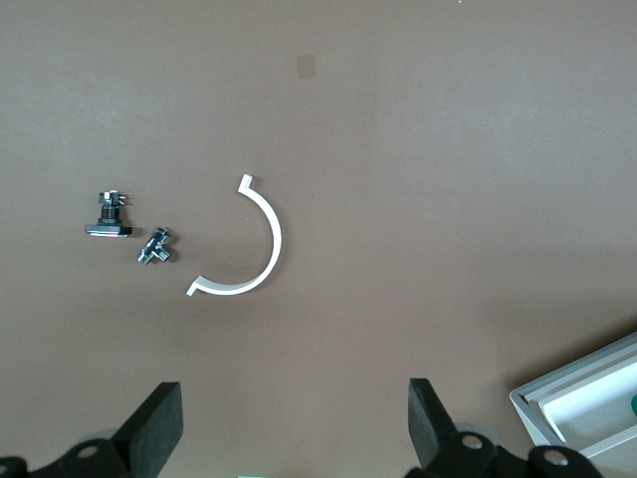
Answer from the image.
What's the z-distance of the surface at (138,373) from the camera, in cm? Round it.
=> 61 cm
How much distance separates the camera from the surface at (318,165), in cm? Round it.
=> 54 cm
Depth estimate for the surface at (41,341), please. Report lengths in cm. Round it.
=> 60 cm
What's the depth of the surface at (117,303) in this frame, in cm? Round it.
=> 59 cm
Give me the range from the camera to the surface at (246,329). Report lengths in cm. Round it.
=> 59 cm
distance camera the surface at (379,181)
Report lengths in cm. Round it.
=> 54 cm
